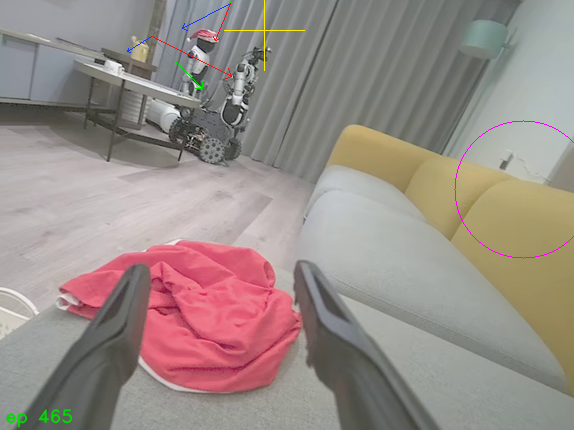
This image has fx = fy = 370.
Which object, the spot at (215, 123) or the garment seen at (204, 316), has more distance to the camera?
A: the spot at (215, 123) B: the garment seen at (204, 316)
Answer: A
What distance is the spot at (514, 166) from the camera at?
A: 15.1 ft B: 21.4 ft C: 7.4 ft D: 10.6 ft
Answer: C
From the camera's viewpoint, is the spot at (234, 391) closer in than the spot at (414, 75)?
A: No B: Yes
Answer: B
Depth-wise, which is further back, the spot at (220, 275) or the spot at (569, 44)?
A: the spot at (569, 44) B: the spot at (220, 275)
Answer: A
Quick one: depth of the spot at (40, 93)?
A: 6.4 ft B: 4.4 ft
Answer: A
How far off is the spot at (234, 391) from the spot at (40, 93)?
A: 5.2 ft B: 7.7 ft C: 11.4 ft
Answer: B
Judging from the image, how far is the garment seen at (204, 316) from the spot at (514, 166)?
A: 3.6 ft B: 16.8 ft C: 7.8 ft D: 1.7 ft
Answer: C
